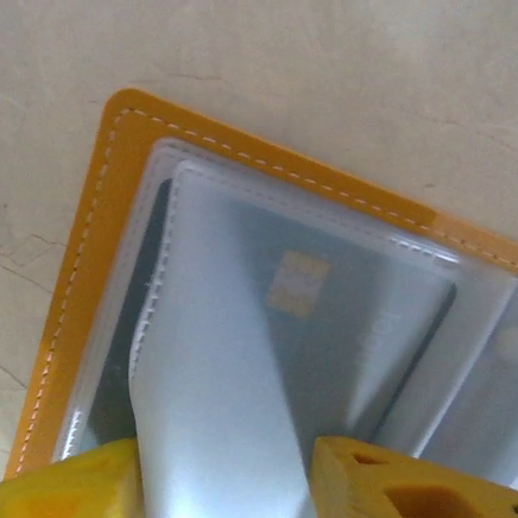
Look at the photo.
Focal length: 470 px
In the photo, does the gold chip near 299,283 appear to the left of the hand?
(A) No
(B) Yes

A

